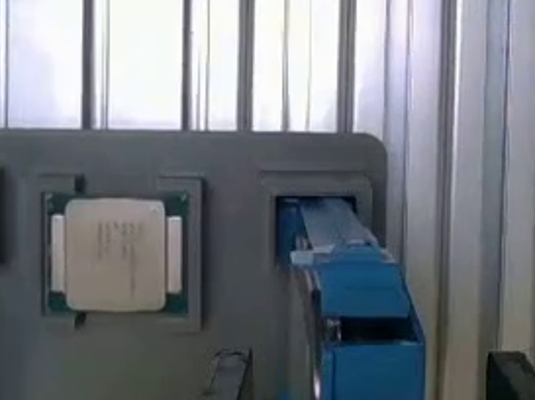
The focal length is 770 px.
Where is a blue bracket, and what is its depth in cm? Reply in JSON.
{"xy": [373, 350], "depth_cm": 14.6}
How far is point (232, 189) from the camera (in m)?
0.298
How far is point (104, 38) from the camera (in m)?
0.303
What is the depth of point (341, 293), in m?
0.145
